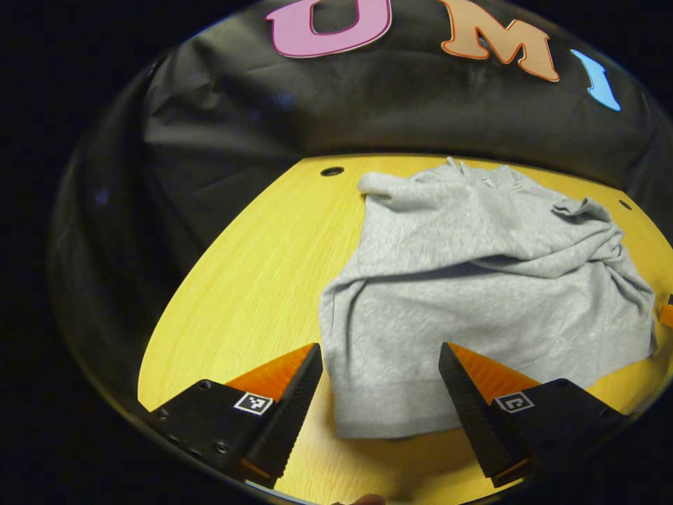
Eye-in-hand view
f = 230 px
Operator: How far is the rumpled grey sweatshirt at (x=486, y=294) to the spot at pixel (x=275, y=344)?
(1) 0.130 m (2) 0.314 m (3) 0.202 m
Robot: (3)
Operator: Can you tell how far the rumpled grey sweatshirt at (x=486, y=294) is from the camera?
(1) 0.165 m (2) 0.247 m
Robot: (1)
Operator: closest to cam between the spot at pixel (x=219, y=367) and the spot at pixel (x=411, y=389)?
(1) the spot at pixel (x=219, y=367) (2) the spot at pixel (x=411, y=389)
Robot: (2)
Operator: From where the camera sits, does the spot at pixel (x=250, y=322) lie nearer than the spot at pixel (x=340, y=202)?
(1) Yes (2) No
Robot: (1)
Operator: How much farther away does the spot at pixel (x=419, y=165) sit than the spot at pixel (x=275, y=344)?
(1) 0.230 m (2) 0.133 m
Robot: (1)
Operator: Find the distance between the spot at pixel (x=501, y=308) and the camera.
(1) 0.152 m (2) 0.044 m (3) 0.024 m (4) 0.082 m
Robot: (1)
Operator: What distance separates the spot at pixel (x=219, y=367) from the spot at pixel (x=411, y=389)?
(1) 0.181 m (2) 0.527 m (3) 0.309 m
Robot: (1)
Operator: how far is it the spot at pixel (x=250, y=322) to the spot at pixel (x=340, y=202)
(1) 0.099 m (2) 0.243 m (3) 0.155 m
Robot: (2)
